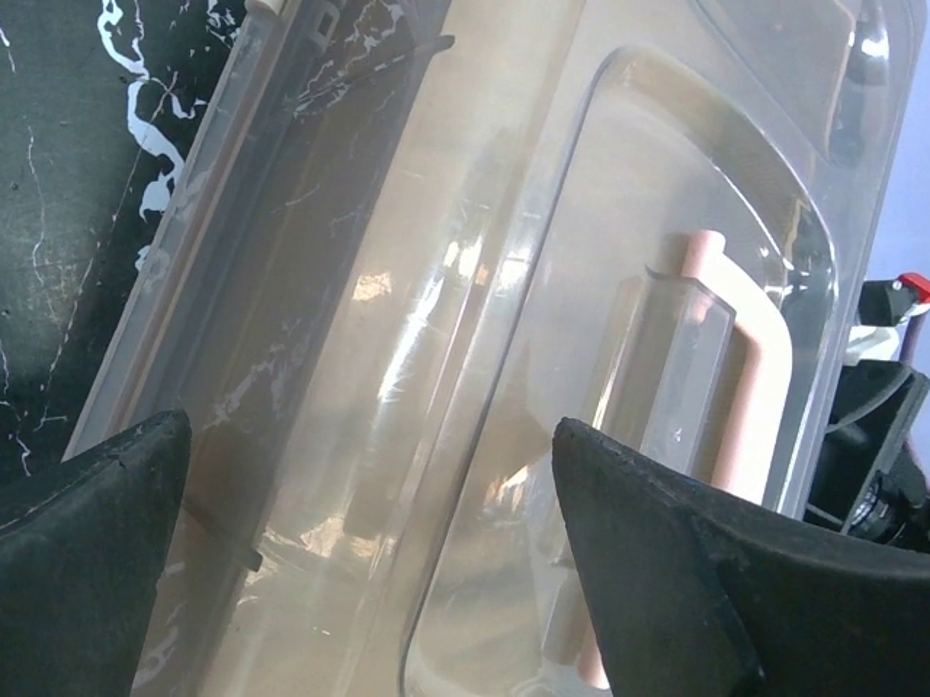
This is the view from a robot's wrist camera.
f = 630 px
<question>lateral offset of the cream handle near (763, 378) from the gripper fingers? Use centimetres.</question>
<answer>right by 11.7 centimetres</answer>
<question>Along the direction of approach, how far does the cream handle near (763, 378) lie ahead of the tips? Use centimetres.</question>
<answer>around 3.2 centimetres</answer>
